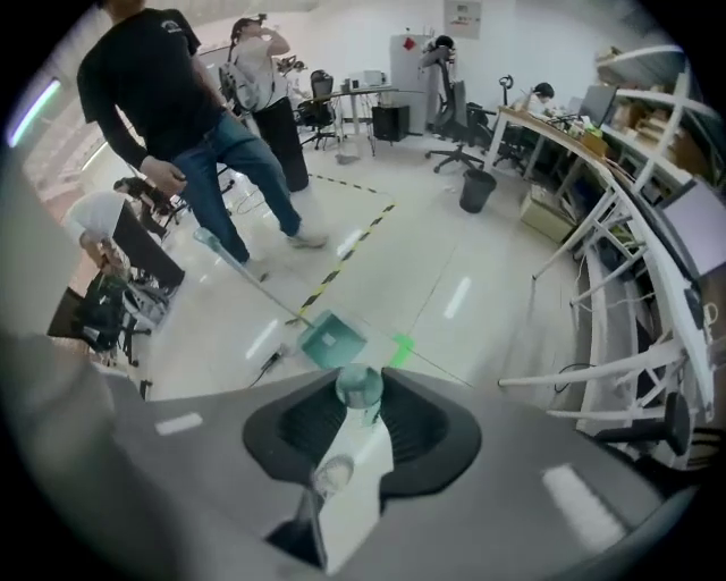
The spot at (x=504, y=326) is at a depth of 74.3 cm.
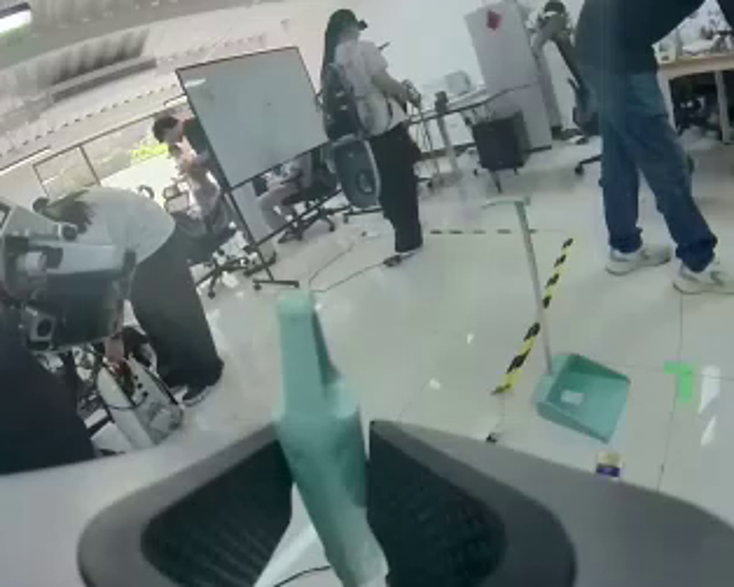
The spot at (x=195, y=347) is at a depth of 170.7 cm.
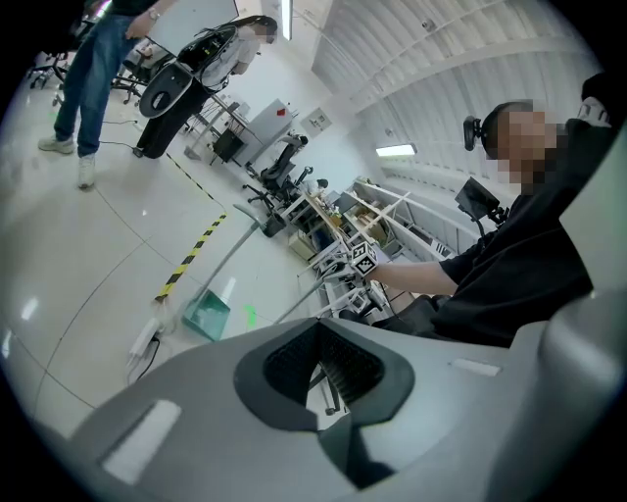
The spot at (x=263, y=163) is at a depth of 310.0 cm.
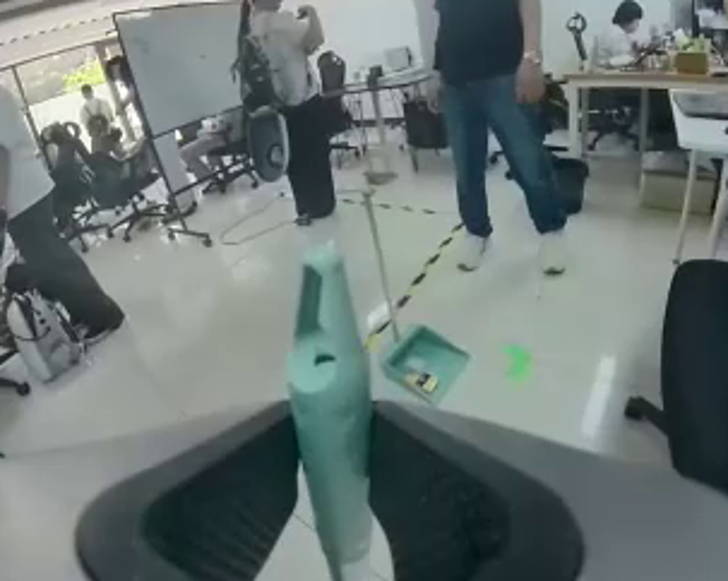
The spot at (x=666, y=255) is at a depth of 146.4 cm.
